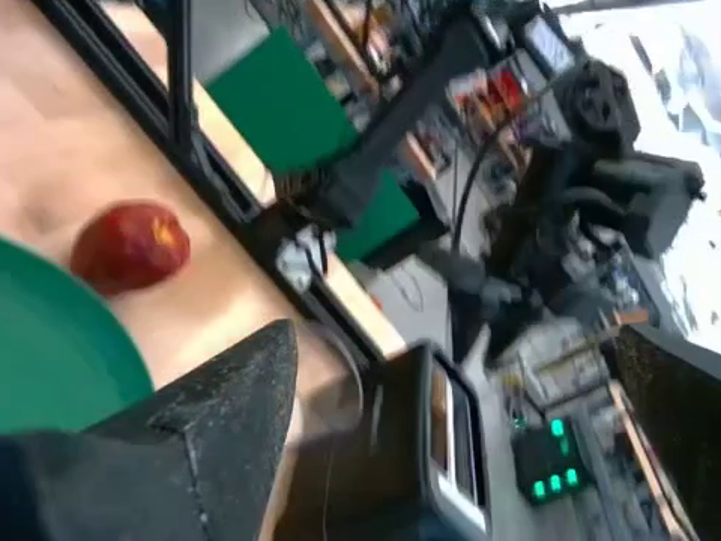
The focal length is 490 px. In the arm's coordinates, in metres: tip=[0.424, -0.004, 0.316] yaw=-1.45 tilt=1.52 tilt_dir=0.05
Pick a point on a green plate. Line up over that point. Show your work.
Green plate: at (39, 359)
Spot straight below the gripper: left of the picture
Offset right in the picture: about -0.040 m, ignoring height (the point only appears right of the landing spot because of the viewpoint)
Offset up in the picture: about 0.175 m
Picture right, in the arm's axes = (cos(yaw), sin(yaw)) = (cos(-1.45), sin(-1.45)) = (0.121, -0.993)
Picture up, in the arm's axes = (-sin(yaw), cos(yaw)) = (0.993, 0.121)
Move = offset right * picture right + offset up * picture up = -0.040 * (0.121, -0.993) + 0.175 * (0.993, 0.121) = (0.169, 0.061) m
Target = tip + move = (0.424, -0.004) + (0.169, 0.061) = (0.593, 0.057) m
Distance to move = sqrt(0.169^2 + 0.061^2) = 0.180 m
Already lined up (within 0.02 m)? 0.180 >= 0.02, so no
